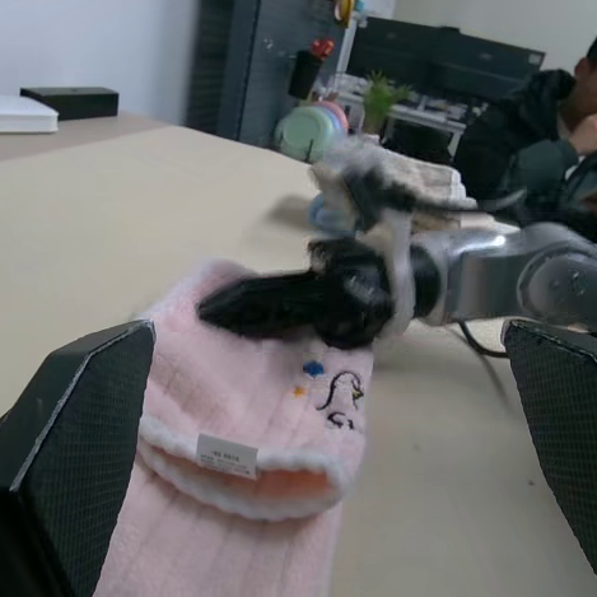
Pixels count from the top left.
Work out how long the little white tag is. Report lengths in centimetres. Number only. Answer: 2.4
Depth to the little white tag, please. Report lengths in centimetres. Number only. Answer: 19.6
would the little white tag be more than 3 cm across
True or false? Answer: false
